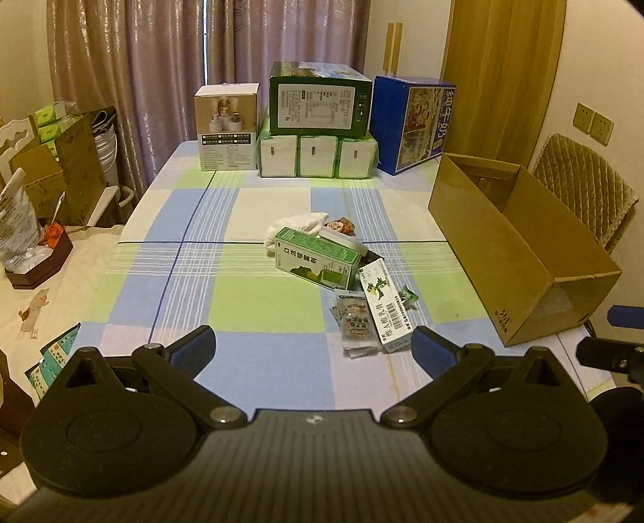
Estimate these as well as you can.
1. Would getting the white cloth seen at <309, 224> to the cardboard box seen at <539, 273> involve moving it closer to the camera or farther from the camera?
Closer
2. Is the green spray box seen at <318, 260> less than 6 in in width?
Yes
3. Measured from the camera's view, what's the offset of the cardboard box seen at <539, 273> from the green spray box seen at <318, 260> in left/right, up/down and forward/back?
Right by 10 in, down by 1 in, back by 5 in
4. right or left: where does the cardboard box seen at <539, 273> have to go to get to the white cloth seen at <309, 224>?
Left
